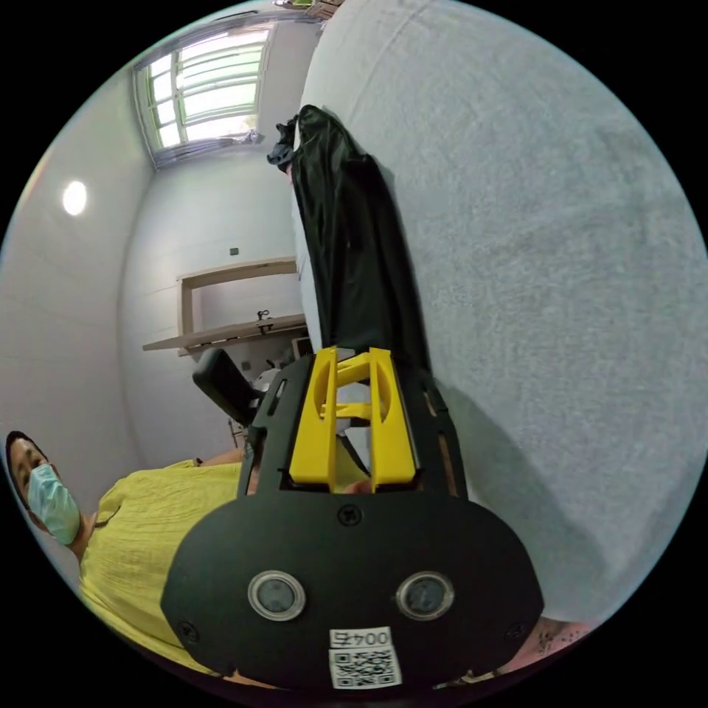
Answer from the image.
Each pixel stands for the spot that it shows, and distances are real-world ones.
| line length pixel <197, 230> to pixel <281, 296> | 1.89 m |
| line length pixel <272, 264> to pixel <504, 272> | 3.28 m |
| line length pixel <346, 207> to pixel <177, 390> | 3.33 m |
